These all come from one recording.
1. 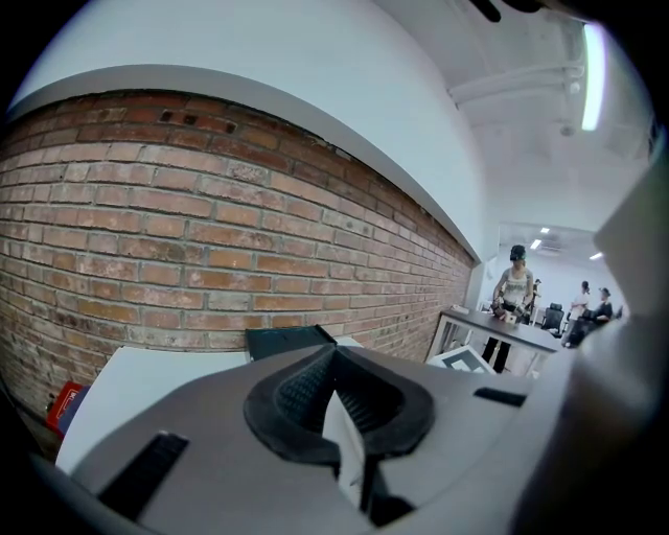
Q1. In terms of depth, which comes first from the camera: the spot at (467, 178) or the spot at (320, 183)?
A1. The spot at (320, 183)

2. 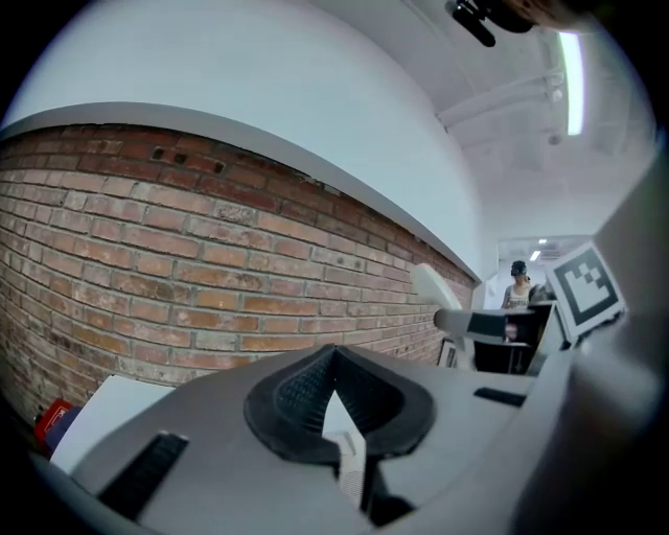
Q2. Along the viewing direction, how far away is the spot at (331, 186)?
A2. 48.8 centimetres

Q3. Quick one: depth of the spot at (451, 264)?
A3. 125.6 centimetres

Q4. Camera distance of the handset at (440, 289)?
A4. 17.7 centimetres

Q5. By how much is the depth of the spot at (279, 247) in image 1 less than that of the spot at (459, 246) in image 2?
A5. 55.0 centimetres

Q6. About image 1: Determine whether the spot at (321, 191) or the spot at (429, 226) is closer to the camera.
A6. The spot at (321, 191)

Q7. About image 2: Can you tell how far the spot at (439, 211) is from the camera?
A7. 76.3 centimetres

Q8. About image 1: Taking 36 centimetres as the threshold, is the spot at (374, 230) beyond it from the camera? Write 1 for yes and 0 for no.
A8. 1

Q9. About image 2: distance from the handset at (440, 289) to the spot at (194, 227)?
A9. 52.6 centimetres

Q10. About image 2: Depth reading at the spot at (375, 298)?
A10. 67.7 centimetres

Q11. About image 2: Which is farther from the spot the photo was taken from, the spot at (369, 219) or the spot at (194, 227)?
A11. The spot at (369, 219)

